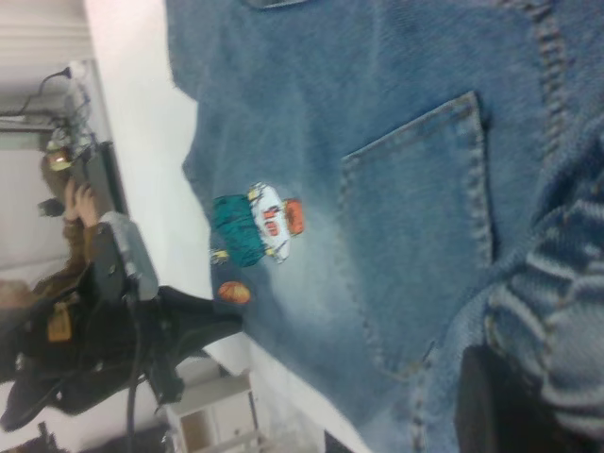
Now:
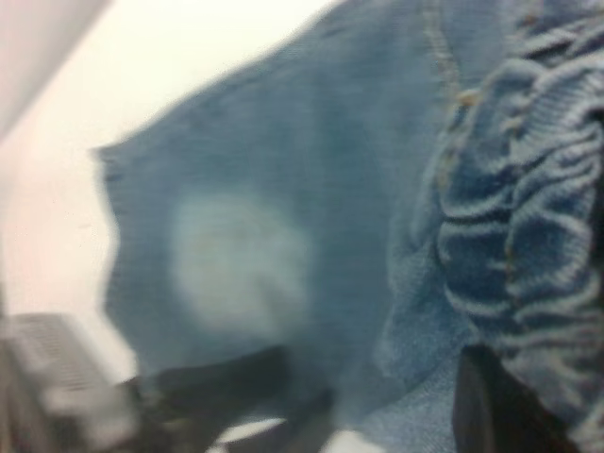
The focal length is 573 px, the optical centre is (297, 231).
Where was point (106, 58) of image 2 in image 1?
out of view
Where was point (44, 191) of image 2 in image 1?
out of view
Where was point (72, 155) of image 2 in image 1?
out of view
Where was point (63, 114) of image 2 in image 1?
out of view
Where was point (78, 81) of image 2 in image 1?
out of view
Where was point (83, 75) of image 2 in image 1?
out of view
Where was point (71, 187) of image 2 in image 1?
out of view
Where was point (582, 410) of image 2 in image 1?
on the gripper
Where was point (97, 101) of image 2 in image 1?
out of view
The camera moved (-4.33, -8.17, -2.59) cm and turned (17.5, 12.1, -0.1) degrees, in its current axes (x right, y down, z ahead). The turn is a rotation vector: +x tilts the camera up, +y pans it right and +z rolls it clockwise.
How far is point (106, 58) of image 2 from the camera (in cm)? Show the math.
Same point in image 1: out of view, so can't triangulate
Depth by eye ≈ 56.0 cm
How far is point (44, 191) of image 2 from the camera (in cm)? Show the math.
Same point in image 1: out of view, so can't triangulate
Depth by eye ≈ 73.0 cm
